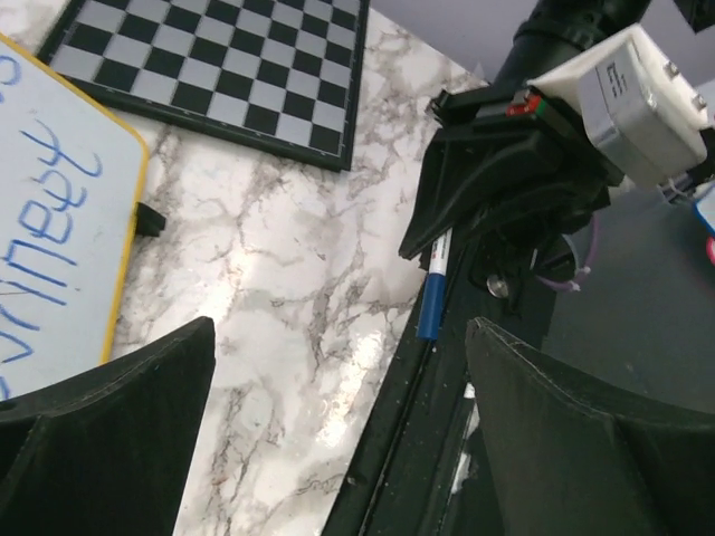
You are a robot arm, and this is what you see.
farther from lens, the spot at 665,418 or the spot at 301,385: spot at 301,385
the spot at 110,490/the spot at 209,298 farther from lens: spot at 209,298
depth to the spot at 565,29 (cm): 22.5
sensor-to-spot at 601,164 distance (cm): 21.7
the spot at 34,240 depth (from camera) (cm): 29.3
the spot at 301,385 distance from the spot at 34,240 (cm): 22.8
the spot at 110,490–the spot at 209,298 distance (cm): 31.9
